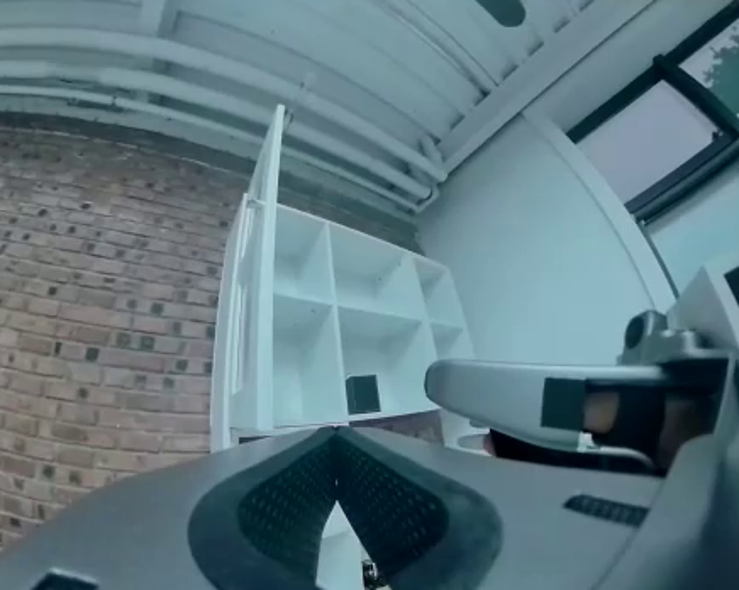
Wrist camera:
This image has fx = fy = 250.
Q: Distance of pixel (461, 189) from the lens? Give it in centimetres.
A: Estimated at 166cm.
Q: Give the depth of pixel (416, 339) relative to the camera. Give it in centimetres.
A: Estimated at 99cm.
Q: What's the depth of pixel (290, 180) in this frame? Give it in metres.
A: I'd estimate 1.33m.
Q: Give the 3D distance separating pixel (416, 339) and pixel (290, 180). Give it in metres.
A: They're about 1.09m apart.
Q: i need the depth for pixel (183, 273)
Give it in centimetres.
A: Approximately 76cm.
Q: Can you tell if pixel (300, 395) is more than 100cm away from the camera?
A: no
